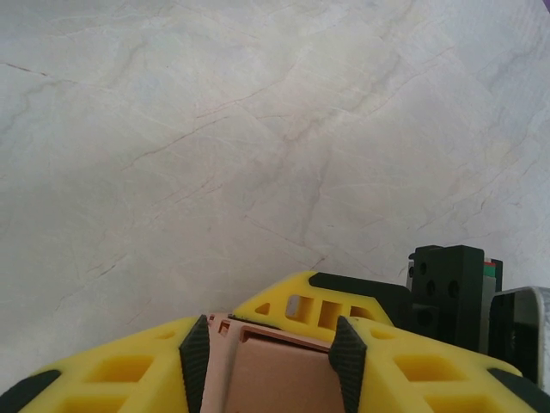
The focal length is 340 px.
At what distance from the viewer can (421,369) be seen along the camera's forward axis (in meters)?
0.07

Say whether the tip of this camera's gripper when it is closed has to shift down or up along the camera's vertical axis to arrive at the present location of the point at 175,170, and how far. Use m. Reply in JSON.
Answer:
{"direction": "up", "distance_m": 0.056}

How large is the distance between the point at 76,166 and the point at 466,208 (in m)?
0.29

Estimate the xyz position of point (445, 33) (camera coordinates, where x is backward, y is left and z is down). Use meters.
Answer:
(-0.335, -0.176, -0.175)

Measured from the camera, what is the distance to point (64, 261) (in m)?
0.16

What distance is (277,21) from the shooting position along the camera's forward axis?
0.821 ft

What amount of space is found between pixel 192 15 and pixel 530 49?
15.90 inches

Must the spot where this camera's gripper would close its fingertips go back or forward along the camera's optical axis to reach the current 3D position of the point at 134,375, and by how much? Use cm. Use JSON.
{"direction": "back", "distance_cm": 2.2}

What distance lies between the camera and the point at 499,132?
33.1 cm

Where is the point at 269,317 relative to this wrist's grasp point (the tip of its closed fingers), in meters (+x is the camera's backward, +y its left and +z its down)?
(-0.039, 0.001, 0.008)

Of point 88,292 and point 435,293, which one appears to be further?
point 88,292

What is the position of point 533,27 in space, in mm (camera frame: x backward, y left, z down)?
(-411, -323, -221)

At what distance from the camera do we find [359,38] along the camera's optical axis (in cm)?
28.2

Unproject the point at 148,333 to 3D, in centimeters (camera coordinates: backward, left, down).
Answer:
(-7.7, 2.8, 2.9)

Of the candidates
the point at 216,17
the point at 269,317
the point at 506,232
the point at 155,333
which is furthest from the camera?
the point at 506,232

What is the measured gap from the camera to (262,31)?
0.798 feet

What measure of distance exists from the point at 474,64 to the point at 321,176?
0.24 meters

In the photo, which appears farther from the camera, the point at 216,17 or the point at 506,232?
the point at 506,232

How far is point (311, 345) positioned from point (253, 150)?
0.473 ft

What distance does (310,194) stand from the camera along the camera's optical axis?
0.744ft

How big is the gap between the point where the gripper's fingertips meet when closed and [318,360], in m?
0.01

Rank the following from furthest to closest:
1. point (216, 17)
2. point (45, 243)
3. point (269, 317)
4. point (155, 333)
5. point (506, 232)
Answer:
point (506, 232) → point (216, 17) → point (45, 243) → point (269, 317) → point (155, 333)

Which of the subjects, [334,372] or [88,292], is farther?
[88,292]

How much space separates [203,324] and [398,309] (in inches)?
2.85

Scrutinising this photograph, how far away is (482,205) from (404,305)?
0.23 m

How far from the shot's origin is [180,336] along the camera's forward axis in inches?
2.98

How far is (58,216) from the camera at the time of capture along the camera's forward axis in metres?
0.17
